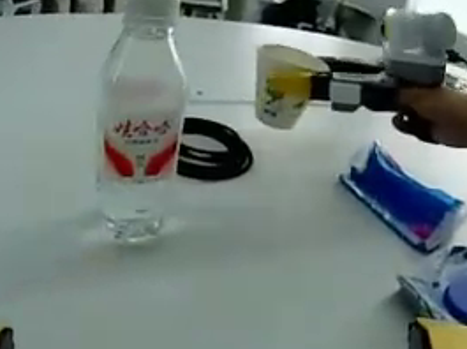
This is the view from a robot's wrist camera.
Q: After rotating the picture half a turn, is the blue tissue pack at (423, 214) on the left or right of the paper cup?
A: left
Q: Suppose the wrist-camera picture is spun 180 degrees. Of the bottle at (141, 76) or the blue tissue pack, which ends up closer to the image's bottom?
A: the bottle
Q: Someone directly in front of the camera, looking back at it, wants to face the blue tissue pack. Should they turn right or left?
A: left
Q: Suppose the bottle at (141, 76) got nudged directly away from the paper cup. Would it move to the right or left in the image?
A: left
